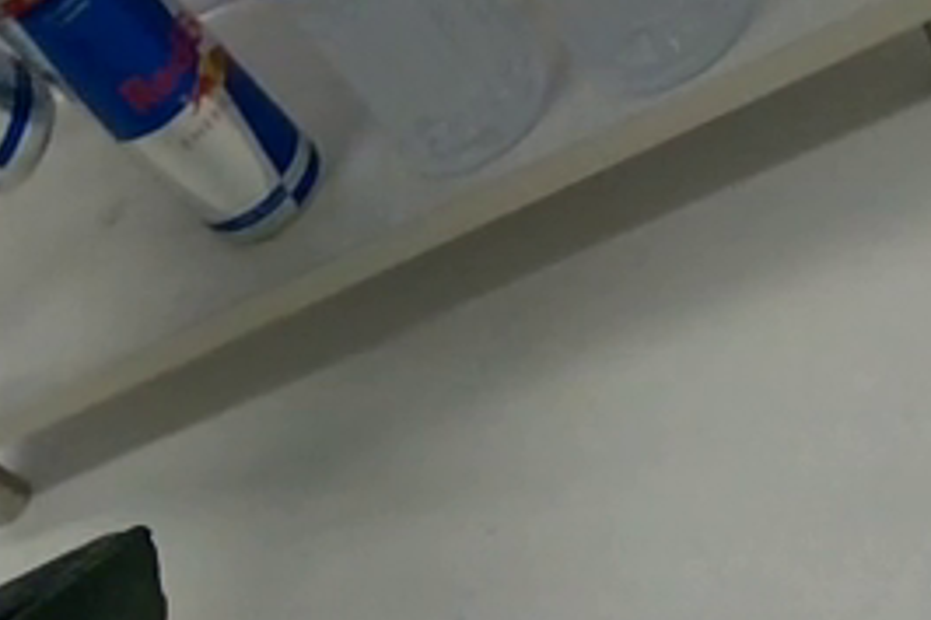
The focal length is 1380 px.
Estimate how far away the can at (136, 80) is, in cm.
47.7
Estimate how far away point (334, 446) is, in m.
0.550
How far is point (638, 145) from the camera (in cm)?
48.2
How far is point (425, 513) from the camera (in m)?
0.509
